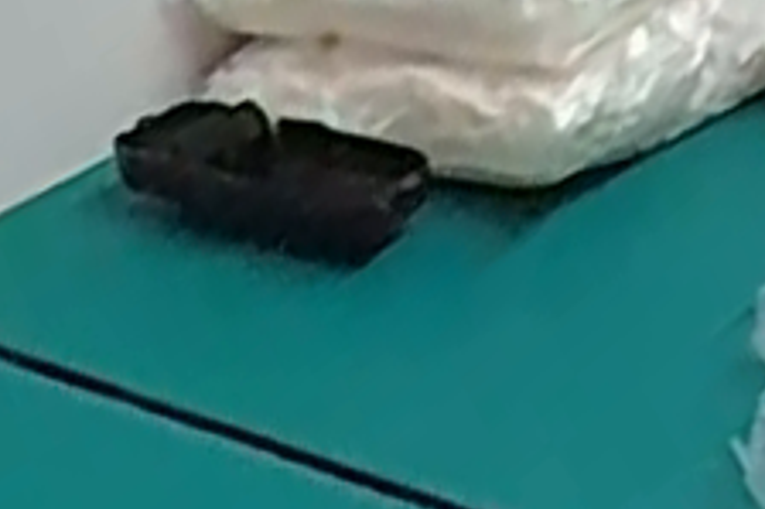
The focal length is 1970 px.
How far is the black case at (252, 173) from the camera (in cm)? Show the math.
Edge pixels: (118, 135), (411, 218)
Actual size ≈ 10.8 cm
Apparent size = √((411 − 118)² + (218 − 135)²) = 305 px
Distance from the camera = focal length × actual size ÷ apparent size = 1970 × 10.8 ÷ 305 = 69.8 cm
